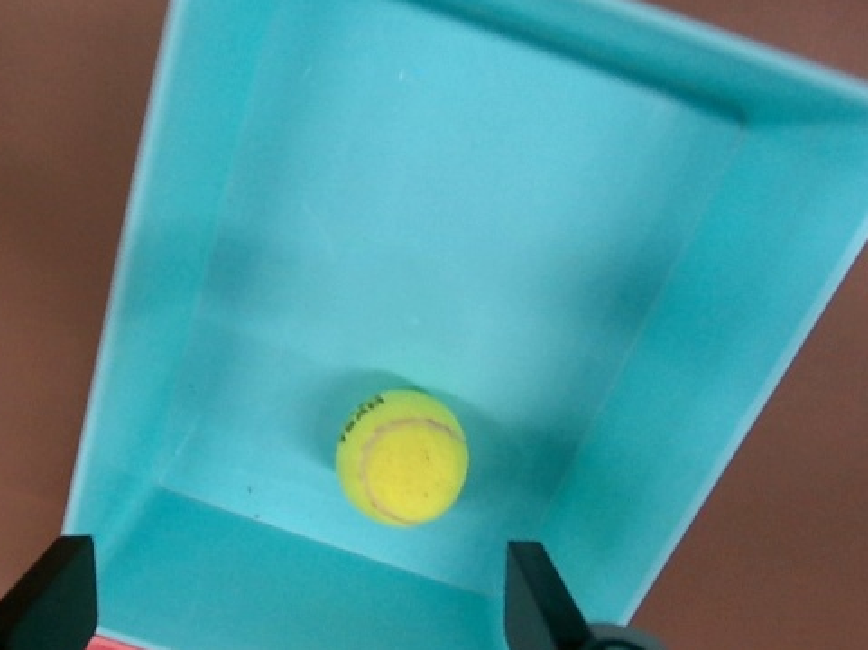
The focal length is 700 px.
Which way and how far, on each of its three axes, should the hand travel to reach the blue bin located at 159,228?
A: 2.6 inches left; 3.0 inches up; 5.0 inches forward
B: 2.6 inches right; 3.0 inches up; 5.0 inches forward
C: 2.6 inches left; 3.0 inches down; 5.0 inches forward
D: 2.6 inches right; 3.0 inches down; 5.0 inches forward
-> A: 2.6 inches left; 3.0 inches up; 5.0 inches forward
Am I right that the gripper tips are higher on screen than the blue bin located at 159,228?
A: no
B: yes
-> A: no
